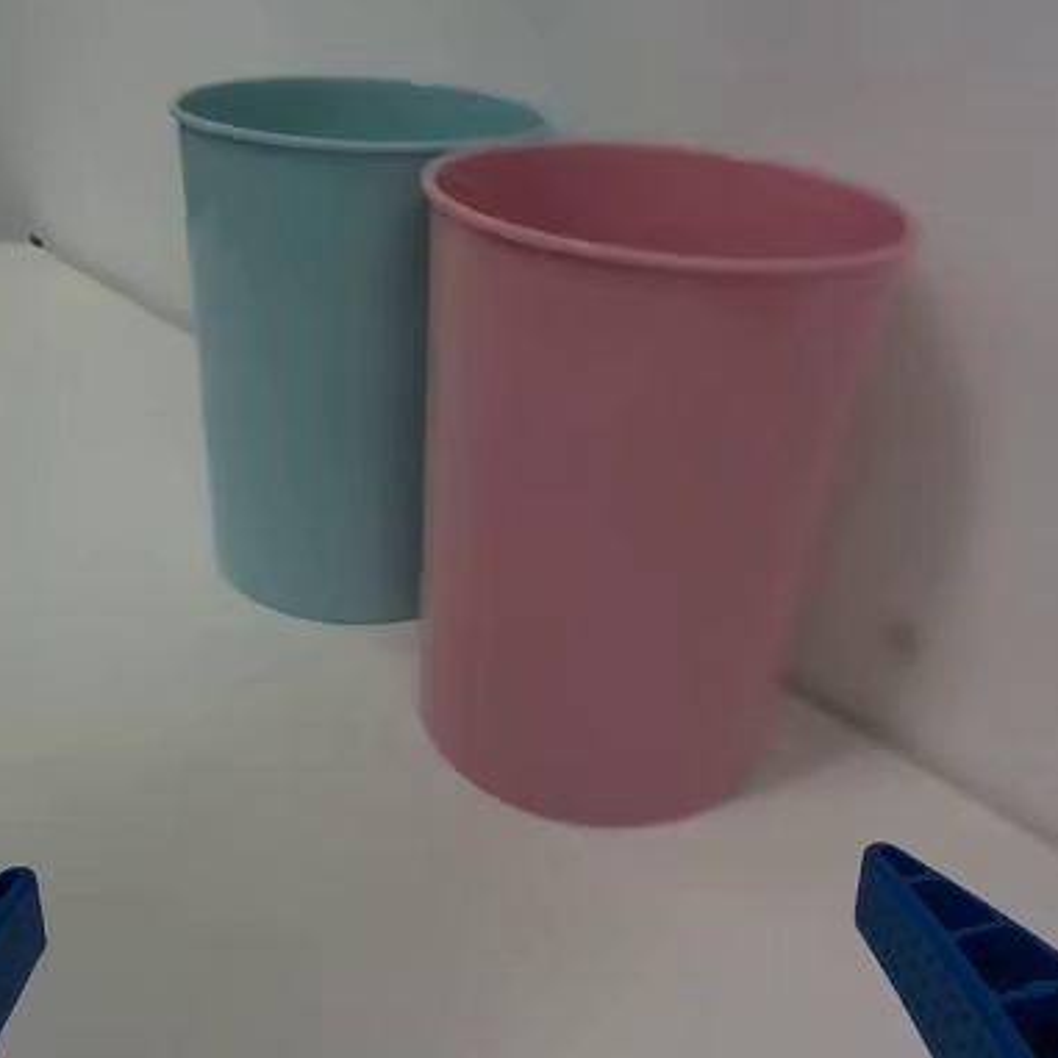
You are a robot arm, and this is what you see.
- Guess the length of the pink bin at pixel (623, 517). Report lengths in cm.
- Best guess, 26.5 cm.
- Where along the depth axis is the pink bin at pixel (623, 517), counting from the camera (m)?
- Around 0.350 m.
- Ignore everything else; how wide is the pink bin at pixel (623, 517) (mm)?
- Just about 139 mm.
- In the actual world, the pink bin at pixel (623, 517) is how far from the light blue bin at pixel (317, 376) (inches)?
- About 6.4 in apart.
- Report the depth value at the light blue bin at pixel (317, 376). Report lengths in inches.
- About 17.9 in.
